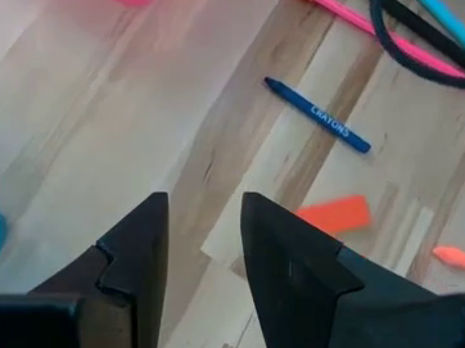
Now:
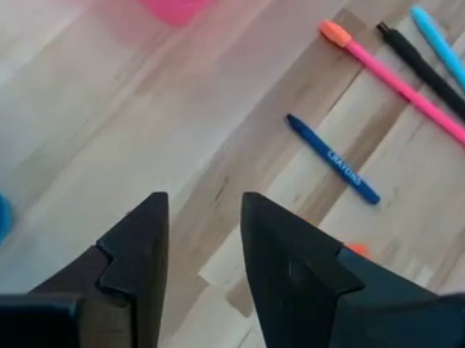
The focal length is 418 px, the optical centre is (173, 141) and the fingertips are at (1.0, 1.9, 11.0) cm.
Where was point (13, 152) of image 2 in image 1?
out of view
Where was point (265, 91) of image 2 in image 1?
[239, 58]
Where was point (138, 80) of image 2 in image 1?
[109, 67]
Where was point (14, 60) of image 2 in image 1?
out of view
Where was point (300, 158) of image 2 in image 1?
[284, 119]
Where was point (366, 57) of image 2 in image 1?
[336, 6]
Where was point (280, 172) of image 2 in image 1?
[266, 137]
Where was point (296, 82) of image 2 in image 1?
[269, 43]
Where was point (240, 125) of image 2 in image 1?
[220, 95]
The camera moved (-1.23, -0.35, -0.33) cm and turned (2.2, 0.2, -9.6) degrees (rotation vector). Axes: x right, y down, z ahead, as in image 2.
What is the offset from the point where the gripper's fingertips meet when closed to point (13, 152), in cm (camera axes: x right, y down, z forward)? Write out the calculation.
In image 1: out of view, so can't triangulate
Depth by eye ≈ 26.9 cm
Right of the camera = (x − centre x) × depth / focal length = (13 − 173) × 26.9 / 418 = -10.3 cm
Down from the camera = (y − centre y) × depth / focal length = (152 − 141) × 26.9 / 418 = 0.7 cm
From the fingertips = (right, down, depth) − fingertips = (-10.3, 0.7, 26.9) − (1.0, 1.9, 11.0) = (-11.3, -1.2, 15.9) cm
Between the fingers? no
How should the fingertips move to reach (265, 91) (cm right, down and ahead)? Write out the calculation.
In image 1: (239, 58)
Lens distortion: small
Without the rotation = (239, 58) rotated by (-2.2, -0.2, 9.6) degrees = (249, 86)
Parallax in x = 249 − 265 = -16 px
Pixels from centre = 249 − 173 = 76 px
Depth = (focal length × move right − pixels from centre × move ahead) / parallax = (418 × (-1.23) − 76 × (-0.33)) / (-16) = (-514.14 − (-25.08)) / (-16) = -489.06 / (-16) = 30.6 cm
Right of the camera = (x − centre x) × depth / focal length = (265 − 173) × 30.6 / 418 = 6.7 cm
Down from the camera = (y − centre y) × depth / focal length = (91 − 141) × 30.6 / 418 = -3.7 cm
From the fingertips = (right, down, depth) − fingertips = (6.7, -3.7, 30.6) − (1.0, 1.9, 11.0) = (5.7, -5.6, 19.6) cm
Between the fingers? no
